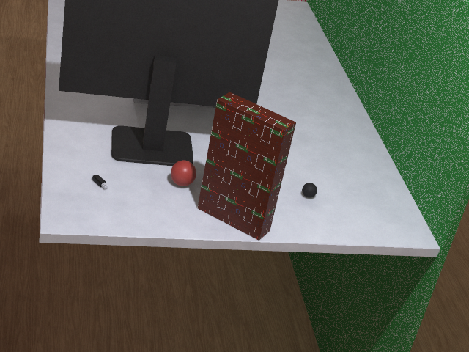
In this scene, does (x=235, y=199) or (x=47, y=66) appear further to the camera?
(x=47, y=66)

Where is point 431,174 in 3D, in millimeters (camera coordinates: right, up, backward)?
(519, 5, -2351)

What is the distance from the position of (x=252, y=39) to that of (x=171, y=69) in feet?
0.721

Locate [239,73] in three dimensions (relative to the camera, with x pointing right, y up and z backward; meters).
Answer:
(0.012, 0.267, -2.338)

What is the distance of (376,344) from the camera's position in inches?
104.57

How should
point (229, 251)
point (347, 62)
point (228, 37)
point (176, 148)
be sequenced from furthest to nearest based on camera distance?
1. point (229, 251)
2. point (347, 62)
3. point (176, 148)
4. point (228, 37)

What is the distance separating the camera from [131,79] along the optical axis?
2.316m

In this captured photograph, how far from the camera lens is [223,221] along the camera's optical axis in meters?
2.213

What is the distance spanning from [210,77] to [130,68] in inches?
8.21

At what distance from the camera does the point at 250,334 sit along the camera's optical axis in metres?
3.165

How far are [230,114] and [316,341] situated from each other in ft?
4.503

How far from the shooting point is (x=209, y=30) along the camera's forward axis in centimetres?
226.0

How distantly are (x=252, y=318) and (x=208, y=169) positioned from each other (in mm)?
1193

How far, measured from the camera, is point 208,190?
2.199 metres

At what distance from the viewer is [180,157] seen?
2409 millimetres

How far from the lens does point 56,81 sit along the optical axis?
8.723ft
